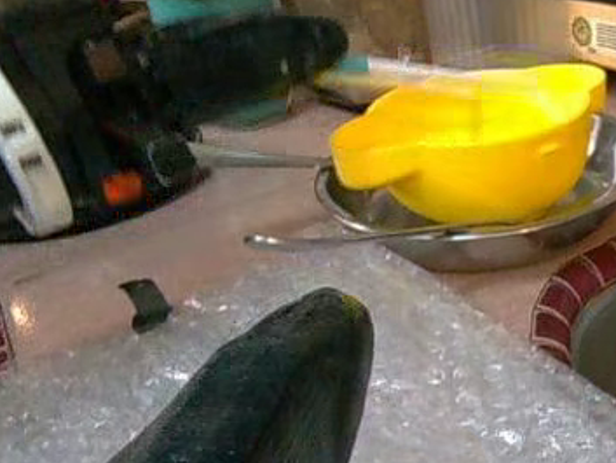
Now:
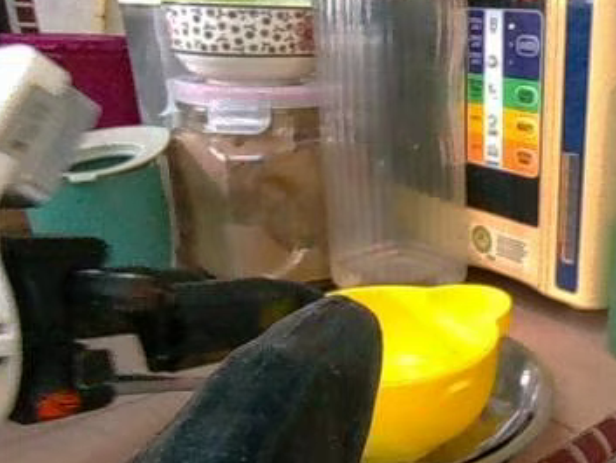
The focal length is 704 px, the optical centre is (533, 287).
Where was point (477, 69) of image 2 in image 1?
out of view
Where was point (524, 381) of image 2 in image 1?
out of view
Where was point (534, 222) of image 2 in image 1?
out of view
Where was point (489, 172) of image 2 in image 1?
out of view
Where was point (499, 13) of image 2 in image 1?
out of view
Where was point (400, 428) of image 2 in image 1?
[495, 183]
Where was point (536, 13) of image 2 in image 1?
out of view
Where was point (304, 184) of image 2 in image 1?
out of view
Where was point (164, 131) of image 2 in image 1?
out of view
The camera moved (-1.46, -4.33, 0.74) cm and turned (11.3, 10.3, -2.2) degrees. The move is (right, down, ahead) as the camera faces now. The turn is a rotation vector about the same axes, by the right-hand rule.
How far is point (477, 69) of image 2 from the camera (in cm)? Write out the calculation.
Same point in image 1: out of view, so can't triangulate
Depth by eye ≈ 45.0 cm
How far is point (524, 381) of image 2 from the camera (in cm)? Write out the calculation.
Same point in image 1: out of view, so can't triangulate
Depth by eye ≈ 34.6 cm
